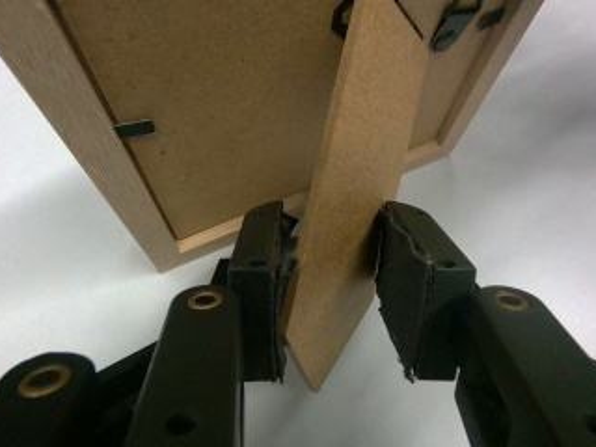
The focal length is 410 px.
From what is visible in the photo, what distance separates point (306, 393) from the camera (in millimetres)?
117

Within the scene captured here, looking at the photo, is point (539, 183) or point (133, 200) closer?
point (133, 200)

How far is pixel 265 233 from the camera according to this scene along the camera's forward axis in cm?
7.4

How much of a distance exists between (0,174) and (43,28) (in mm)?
131

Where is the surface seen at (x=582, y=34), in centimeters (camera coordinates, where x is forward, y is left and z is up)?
(20.6, -14.6, 9.7)

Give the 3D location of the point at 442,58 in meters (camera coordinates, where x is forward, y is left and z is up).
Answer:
(0.106, -0.038, 0.043)

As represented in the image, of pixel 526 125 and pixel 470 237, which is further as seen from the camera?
pixel 526 125

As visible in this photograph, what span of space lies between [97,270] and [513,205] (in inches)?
5.97

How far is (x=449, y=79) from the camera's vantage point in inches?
4.64

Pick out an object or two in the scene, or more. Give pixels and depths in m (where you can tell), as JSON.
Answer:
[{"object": "fibreboard back stand", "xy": [356, 187]}, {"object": "black turn clip", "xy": [133, 129], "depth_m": 0.077}, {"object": "black hanger fitting", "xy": [459, 19]}]

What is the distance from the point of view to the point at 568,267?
13.9 cm

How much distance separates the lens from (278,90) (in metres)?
0.09

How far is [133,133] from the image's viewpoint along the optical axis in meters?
0.08

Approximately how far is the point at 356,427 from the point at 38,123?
17.4cm

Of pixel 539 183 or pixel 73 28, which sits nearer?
pixel 73 28

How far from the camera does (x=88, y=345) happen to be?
124mm

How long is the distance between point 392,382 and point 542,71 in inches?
6.51

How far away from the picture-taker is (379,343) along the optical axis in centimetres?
12.5
